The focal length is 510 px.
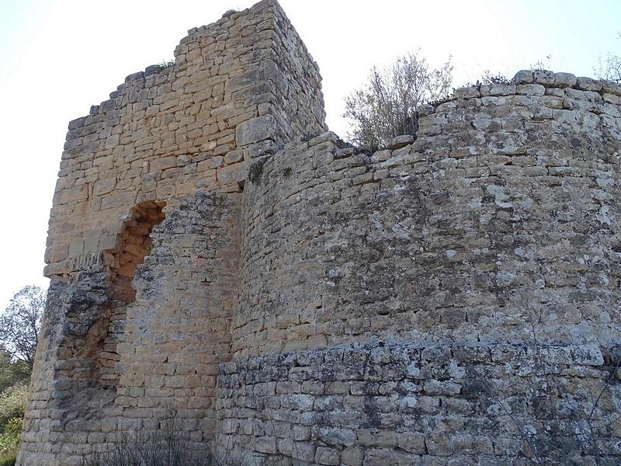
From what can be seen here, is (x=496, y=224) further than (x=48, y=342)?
No

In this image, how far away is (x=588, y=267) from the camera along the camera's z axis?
415 centimetres

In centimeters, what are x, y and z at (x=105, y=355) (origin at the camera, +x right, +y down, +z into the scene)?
(-274, 163, 687)

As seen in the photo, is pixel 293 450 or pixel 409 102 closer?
pixel 293 450

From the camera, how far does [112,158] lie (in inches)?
317

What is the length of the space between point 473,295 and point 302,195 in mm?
2097

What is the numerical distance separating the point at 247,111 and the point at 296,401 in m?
4.16

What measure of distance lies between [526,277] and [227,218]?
3918mm

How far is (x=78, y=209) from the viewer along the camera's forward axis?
804 cm

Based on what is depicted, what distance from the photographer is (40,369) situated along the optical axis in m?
7.02

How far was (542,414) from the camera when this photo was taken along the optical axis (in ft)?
11.8

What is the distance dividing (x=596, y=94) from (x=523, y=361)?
9.20ft

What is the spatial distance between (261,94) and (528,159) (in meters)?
3.85

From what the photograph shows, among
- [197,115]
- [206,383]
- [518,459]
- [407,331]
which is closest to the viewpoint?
[518,459]

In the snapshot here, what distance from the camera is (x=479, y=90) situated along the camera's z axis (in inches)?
192

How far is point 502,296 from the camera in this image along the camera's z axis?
407 cm

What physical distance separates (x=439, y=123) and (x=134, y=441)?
4.63 m

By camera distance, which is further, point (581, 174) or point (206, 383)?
point (206, 383)

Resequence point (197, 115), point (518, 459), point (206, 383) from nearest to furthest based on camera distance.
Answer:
point (518, 459)
point (206, 383)
point (197, 115)

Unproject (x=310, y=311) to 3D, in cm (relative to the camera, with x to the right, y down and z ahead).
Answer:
(0, 73, 480)

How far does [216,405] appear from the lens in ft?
19.1

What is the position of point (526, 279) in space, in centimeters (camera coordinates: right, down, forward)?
(173, 37, 411)

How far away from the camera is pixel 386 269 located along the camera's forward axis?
449 centimetres
